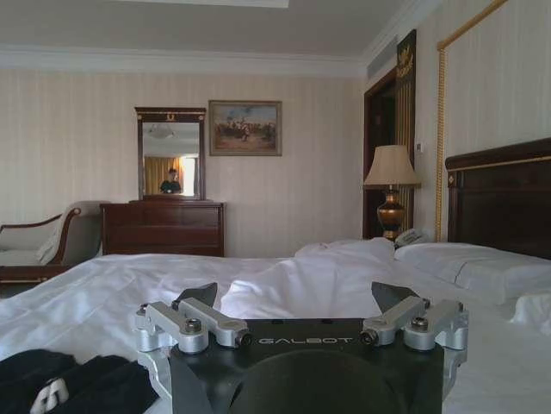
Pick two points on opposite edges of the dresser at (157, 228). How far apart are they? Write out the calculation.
Actual span ≈ 113.0 cm
Opposite edges: (103, 228), (223, 228)
Span in the image = 223 − 103 = 120 px
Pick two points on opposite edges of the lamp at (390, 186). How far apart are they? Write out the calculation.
Actual span ≈ 58.6 cm
Opposite edges: (379, 220), (404, 146)
Span in the image = √((404 − 379)² + (220 − 146)²) = 78 px
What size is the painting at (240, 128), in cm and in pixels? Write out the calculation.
Actual span ≈ 78.4 cm
Opposite edges: (209, 128), (281, 128)
Span in the image = 281 − 209 = 72 px
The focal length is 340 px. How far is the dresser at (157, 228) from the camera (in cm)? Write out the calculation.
Distance from the camera = focal length × actual span / span in the image = 340 × 113.0 / 120 = 320.2 cm
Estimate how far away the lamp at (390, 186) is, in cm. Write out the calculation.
Distance from the camera = focal length × actual span / span in the image = 340 × 58.6 / 78 = 255.4 cm
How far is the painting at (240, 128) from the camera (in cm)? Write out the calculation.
Distance from the camera = focal length × actual span / span in the image = 340 × 78.4 / 72 = 370.2 cm
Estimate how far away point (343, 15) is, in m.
2.921
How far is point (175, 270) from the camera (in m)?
1.437
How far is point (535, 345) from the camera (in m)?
0.851
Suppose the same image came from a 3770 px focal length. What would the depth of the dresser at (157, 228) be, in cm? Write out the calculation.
Distance from the camera = focal length × actual span / span in the image = 3770 × 113.0 / 120 = 3550.1 cm
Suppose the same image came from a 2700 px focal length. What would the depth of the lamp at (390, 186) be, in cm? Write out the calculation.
Distance from the camera = focal length × actual span / span in the image = 2700 × 58.6 / 78 = 2028.5 cm
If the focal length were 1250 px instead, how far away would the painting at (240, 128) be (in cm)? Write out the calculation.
Distance from the camera = focal length × actual span / span in the image = 1250 × 78.4 / 72 = 1361.1 cm
